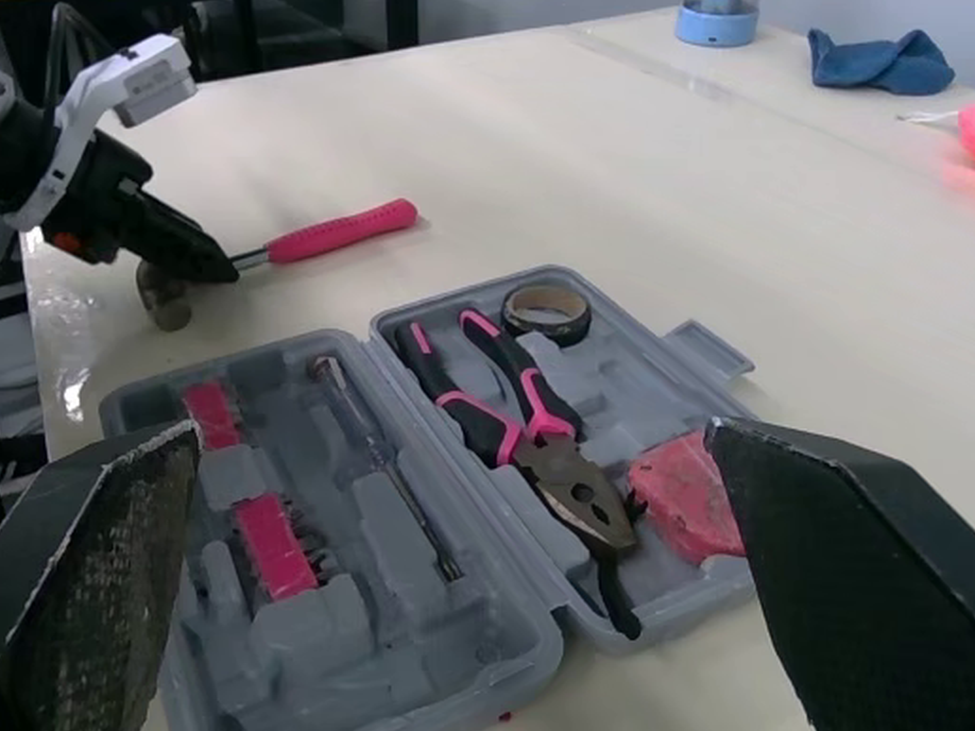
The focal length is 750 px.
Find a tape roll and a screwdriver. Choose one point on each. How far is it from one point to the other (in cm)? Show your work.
Tape roll: at (558, 312), depth ≈ 36.4 cm
Screwdriver: at (327, 371), depth ≈ 34.2 cm
Gap across the image ≈ 11.5 cm
Depth gap = 36.4 − 34.2 = 2.2 cm
Straight-line distance = √(gap across the image² + depth gap²) = √(11.5² + 2.2²) = 11.7 cm
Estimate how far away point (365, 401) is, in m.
0.329
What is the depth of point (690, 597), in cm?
24.3
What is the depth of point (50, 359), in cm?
38.8
